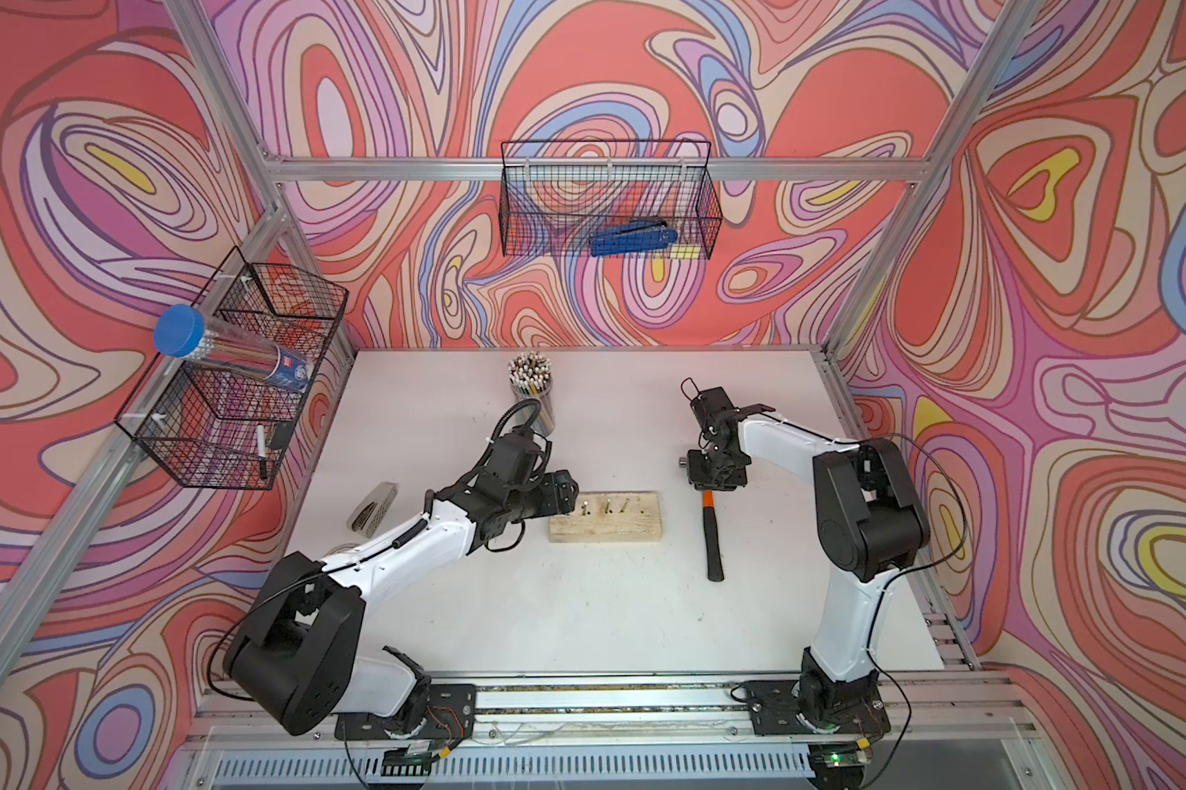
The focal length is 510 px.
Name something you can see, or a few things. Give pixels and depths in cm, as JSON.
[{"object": "grey stapler", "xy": [368, 512], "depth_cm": 92.6}, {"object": "blue tool in basket", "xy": [656, 234], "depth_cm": 87.9}, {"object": "clear tube with blue cap", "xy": [185, 330], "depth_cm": 62.6}]
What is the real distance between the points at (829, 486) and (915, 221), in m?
0.73
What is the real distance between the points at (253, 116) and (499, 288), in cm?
52.3
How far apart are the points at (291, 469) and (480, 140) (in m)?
0.73
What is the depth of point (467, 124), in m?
0.88
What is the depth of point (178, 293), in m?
0.73
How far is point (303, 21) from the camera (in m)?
0.75
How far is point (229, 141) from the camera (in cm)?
83.8
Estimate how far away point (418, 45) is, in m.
0.79
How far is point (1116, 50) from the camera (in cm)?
62.3
